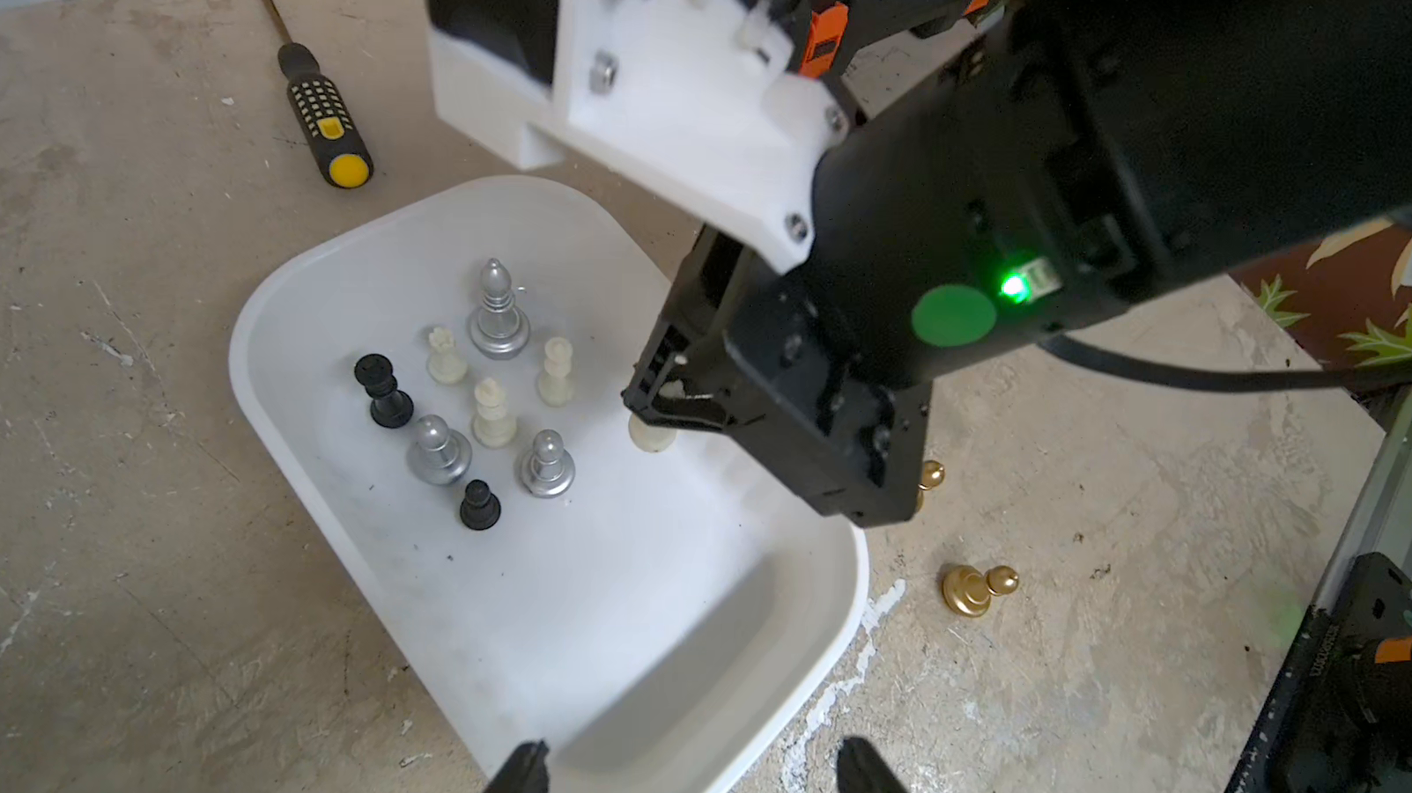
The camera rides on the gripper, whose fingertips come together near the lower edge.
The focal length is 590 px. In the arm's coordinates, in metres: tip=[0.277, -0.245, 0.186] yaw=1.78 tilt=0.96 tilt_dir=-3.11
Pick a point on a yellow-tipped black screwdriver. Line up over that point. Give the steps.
Yellow-tipped black screwdriver: pixel (325, 116)
Spot straight below the gripper: (603, 766)
Error right in the image ≈ -0.165 m
Error up in the image ≈ 0.280 m
Image right, in the arm's axes = (cos(yaw), sin(yaw)) = (cos(1.78), sin(1.78)) = (-0.208, 0.978)
Image up, in the arm's axes = (-sin(yaw), cos(yaw)) = (-0.978, -0.208)
Move = error right * image right + error up * image up = -0.165 * (-0.208, 0.978) + 0.280 * (-0.978, -0.208) = (-0.240, -0.220) m
New position = tip + move = (0.277, -0.245) + (-0.240, -0.220) = (0.037, -0.465) m
Distance to move = sqrt((-0.240)^2 + (-0.220)^2) = 0.326 m
Lined up before the move (within 0.02 m)? 0.326 >= 0.02, so no
